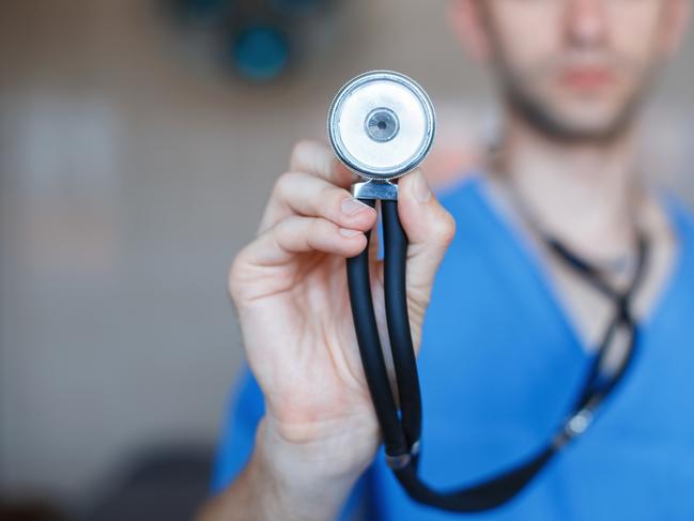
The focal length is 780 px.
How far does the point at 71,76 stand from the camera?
5.77 feet

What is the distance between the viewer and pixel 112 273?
1799 mm

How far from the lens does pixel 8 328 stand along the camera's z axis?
5.90 feet

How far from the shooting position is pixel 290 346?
1.44 feet

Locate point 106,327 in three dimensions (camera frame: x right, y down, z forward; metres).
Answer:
(-0.55, 0.16, 1.80)

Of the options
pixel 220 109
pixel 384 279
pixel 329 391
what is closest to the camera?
pixel 384 279

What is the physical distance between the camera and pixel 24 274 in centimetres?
179

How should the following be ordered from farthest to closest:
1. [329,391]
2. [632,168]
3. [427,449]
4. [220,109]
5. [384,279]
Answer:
[220,109], [632,168], [427,449], [329,391], [384,279]

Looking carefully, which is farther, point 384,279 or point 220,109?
point 220,109

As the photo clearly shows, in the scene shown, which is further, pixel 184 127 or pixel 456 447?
pixel 184 127

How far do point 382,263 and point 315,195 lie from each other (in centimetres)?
5

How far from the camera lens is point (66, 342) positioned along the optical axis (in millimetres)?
1809

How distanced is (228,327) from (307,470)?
4.40 ft

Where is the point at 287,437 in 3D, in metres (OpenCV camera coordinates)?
(-0.03, 0.10, 0.45)

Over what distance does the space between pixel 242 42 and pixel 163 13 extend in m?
0.21

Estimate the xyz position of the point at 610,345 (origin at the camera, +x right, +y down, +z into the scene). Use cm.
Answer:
(20, 7, 61)

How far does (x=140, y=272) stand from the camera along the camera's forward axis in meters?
1.80

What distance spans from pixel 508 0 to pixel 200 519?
53cm

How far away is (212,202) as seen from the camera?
5.75ft

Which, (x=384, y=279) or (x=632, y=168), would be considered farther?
(x=632, y=168)

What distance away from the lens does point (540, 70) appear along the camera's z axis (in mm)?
713

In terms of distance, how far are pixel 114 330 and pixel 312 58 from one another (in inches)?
30.0

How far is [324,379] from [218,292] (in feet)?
4.49
